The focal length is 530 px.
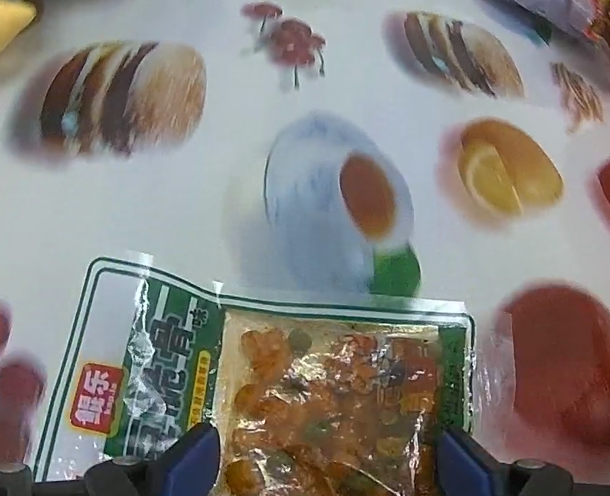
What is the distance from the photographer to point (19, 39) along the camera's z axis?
0.269 meters

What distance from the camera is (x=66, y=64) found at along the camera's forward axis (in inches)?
10.28

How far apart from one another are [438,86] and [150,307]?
22.0cm

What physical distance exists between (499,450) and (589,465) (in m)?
0.045

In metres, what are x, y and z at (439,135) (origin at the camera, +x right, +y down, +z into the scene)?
(0.073, -0.063, 0.281)

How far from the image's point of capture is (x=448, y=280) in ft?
0.733

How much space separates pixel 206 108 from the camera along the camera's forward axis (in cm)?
25.7

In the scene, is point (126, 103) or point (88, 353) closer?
point (88, 353)

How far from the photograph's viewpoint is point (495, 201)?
261 mm

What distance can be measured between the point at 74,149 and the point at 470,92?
232mm

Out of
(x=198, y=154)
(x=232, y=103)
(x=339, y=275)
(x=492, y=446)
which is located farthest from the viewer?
(x=232, y=103)

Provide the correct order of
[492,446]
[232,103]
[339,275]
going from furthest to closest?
[232,103]
[339,275]
[492,446]

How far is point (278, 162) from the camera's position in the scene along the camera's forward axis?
0.244 m

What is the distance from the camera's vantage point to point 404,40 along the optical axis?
0.330 m

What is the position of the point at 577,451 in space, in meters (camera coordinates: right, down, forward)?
(0.112, 0.081, 0.186)

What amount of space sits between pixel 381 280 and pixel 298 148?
0.079m

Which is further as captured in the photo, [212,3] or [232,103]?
[212,3]

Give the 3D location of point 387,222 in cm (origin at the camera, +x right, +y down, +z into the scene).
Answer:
(3.7, -1.2, 23.6)

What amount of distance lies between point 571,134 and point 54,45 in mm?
328

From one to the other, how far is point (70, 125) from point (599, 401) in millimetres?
276

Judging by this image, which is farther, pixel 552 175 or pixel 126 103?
pixel 552 175

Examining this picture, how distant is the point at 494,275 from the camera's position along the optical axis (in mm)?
231

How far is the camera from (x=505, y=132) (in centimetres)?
29.8
